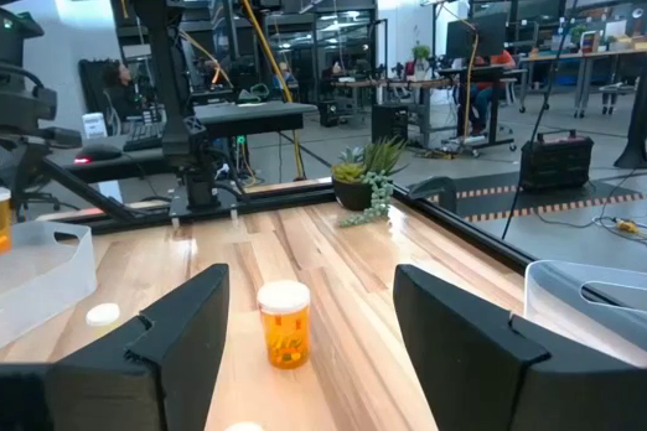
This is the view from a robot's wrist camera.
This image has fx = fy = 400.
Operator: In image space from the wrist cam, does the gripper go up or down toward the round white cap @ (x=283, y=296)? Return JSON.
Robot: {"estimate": "down"}
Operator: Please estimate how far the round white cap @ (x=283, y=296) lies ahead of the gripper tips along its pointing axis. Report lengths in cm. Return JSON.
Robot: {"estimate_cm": 20.7}
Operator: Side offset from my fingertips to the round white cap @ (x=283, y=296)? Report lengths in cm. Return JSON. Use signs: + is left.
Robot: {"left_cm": 0.7}
